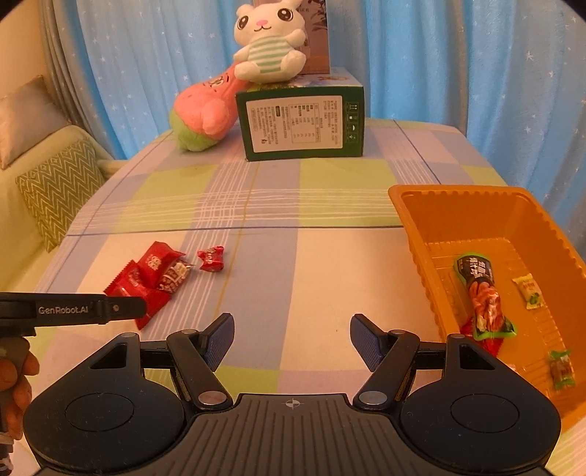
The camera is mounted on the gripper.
Along the camera's viewing axis, the spot at pixel (277, 390) is 20 centimeters out.
Of the spot at pixel (215, 142) and the spot at pixel (369, 259), the more distant from the viewpoint is the spot at pixel (215, 142).
The range from the camera to the spot at pixel (519, 305) is 22 centimeters.
The spot at pixel (371, 69) sits 56 centimeters from the camera.
Ranking the spot at pixel (486, 164) and the spot at pixel (330, 275) by depth, the farther comes out as the spot at pixel (486, 164).
